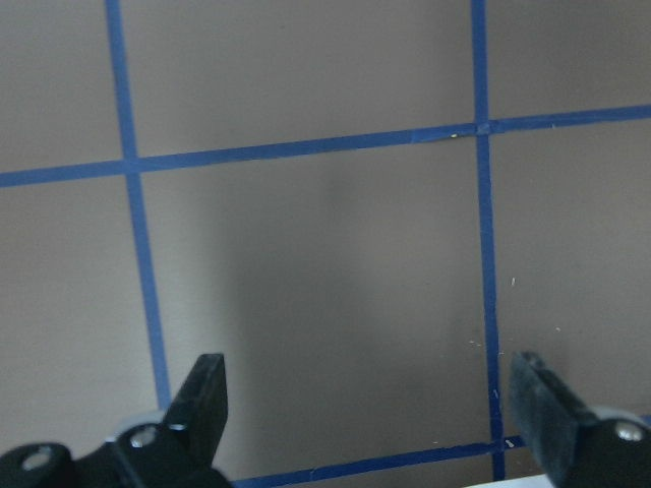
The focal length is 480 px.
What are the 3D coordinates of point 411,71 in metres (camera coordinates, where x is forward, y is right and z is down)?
(0.328, 0.054, -0.118)

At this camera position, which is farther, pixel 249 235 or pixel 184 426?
pixel 249 235

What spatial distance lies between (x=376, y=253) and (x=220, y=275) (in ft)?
0.366

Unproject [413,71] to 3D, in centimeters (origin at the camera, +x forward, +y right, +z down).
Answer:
(32.8, 5.5, -11.8)

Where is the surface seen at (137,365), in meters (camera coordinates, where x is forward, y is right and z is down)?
(0.336, -0.138, 0.087)

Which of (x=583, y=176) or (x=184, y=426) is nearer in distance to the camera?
(x=184, y=426)

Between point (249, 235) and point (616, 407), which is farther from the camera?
point (616, 407)

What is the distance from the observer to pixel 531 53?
1.090ft

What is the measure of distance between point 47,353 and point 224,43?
0.246 m

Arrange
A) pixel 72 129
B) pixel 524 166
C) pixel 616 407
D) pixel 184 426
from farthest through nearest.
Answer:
1. pixel 616 407
2. pixel 524 166
3. pixel 72 129
4. pixel 184 426

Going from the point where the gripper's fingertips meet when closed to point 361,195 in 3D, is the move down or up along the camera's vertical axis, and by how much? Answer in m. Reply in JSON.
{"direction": "up", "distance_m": 0.072}

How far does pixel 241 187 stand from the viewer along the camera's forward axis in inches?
12.97

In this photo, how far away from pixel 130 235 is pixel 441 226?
218mm

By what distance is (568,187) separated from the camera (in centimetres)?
34.4

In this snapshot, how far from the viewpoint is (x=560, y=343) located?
1.165ft

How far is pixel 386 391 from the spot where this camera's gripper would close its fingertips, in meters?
0.205

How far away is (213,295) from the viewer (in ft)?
1.099

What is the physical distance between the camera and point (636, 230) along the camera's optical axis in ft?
1.150

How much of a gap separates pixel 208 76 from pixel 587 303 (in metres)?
0.317

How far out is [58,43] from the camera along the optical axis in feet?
1.020

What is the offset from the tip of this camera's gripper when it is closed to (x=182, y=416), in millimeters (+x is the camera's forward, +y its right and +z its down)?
(-49, -46, 2)

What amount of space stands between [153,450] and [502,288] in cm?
30.0

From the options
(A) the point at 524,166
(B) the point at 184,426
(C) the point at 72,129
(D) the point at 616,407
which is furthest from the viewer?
(D) the point at 616,407

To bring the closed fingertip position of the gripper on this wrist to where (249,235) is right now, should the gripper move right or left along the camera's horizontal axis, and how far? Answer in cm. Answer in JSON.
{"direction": "left", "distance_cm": 7.0}

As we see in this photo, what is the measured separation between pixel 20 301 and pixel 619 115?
0.442 m

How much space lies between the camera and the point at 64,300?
0.328 meters

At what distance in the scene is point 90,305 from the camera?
12.98 inches
